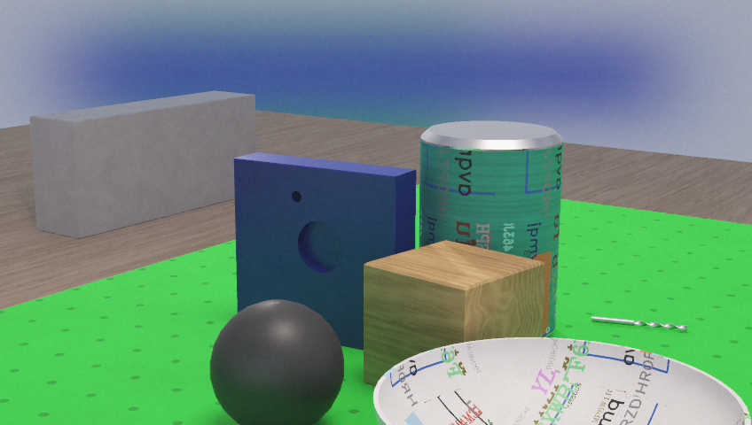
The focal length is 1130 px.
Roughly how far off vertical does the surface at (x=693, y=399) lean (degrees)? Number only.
34

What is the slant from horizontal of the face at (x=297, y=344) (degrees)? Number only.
51

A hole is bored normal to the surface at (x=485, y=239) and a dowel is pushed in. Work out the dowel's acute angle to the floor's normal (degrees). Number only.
90

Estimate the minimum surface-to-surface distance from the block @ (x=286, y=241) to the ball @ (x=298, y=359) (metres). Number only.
0.076

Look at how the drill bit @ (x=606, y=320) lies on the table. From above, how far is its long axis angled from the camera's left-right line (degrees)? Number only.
17

